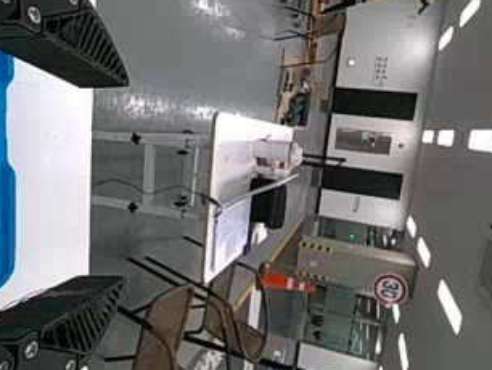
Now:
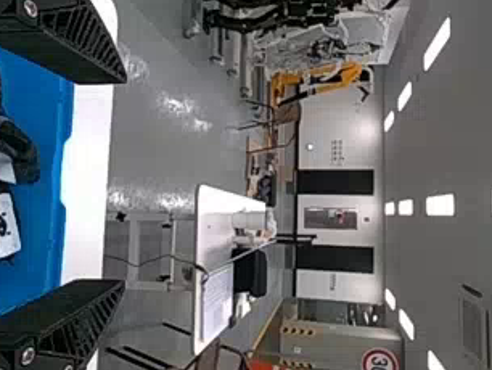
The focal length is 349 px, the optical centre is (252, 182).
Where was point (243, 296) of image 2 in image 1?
[260, 226]
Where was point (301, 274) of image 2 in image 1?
[326, 194]
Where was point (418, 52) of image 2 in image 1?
out of view
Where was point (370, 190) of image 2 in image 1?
[410, 115]
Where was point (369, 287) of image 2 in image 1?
[392, 212]
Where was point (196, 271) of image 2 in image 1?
[210, 203]
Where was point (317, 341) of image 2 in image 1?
[333, 258]
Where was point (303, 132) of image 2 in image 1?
[345, 45]
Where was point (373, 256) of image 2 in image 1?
[402, 183]
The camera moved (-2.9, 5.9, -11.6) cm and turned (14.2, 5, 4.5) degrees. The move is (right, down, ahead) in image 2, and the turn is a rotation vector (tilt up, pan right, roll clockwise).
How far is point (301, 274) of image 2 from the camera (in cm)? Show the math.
Same point in image 1: (326, 194)
Lens distortion: small
Without the rotation = (326, 194) rotated by (-14.2, -5, -4.5) degrees = (301, 277)
Parallax in y = 277 - 274 = 3 px, too small to triangulate
Estimated depth ≈ 916.6 cm
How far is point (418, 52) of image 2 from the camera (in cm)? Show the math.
Same point in image 1: out of view, so can't triangulate
Estimated depth ≈ 639.1 cm
